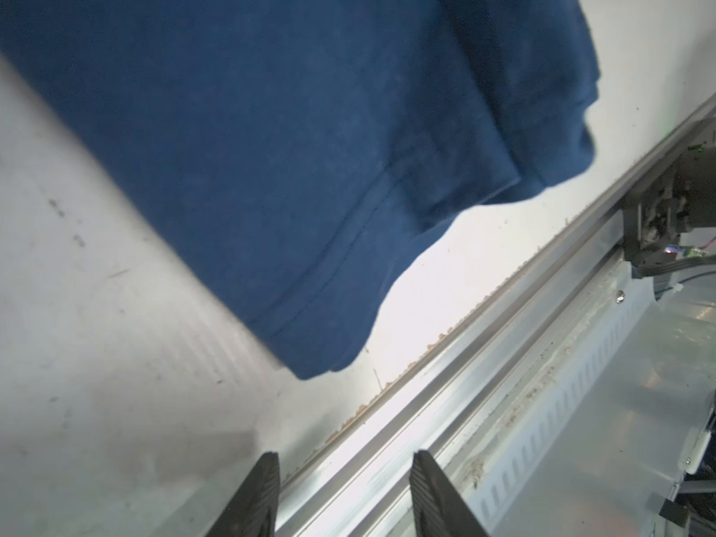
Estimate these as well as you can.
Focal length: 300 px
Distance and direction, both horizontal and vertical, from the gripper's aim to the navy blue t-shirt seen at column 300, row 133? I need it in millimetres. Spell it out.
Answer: six millimetres left; eighty-five millimetres up
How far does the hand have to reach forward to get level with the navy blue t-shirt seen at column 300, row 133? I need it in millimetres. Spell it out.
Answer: twenty-two millimetres
